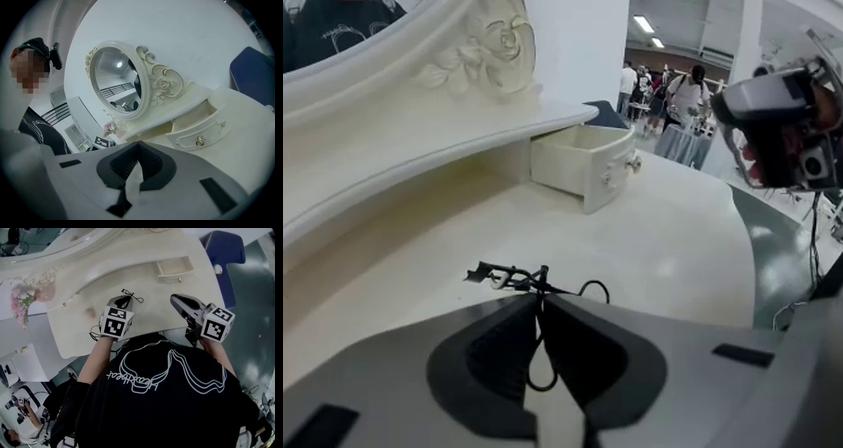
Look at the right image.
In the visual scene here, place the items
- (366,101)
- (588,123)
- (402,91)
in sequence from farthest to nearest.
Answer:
(588,123) > (402,91) > (366,101)

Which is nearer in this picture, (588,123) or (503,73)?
(503,73)

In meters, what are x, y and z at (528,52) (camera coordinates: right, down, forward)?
(-0.050, -0.294, 0.249)

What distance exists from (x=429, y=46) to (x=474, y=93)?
0.307ft

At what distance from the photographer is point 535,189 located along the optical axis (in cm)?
25.8

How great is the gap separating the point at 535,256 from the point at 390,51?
260 millimetres

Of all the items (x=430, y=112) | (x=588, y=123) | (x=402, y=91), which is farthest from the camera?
(x=588, y=123)

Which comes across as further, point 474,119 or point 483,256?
point 474,119

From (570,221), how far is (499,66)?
25.4 cm

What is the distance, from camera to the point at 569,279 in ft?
0.54

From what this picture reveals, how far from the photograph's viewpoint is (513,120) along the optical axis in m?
0.20

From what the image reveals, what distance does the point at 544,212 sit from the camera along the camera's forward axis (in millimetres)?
226

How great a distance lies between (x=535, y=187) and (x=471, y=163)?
0.396 feet

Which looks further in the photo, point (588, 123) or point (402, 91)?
point (588, 123)

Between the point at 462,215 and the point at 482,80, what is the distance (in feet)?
0.66

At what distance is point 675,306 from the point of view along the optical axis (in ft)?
0.51

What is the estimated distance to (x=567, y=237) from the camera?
0.20 m

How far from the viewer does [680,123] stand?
2280 mm

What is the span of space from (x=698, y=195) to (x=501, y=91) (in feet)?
1.22

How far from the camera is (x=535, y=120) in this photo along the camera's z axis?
204 mm

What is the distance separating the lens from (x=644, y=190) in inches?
11.28

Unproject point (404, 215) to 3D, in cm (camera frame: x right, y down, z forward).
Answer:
(-19.6, -0.6, 19.0)

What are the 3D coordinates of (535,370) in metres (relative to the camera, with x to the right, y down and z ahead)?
(-0.014, 0.097, 0.111)
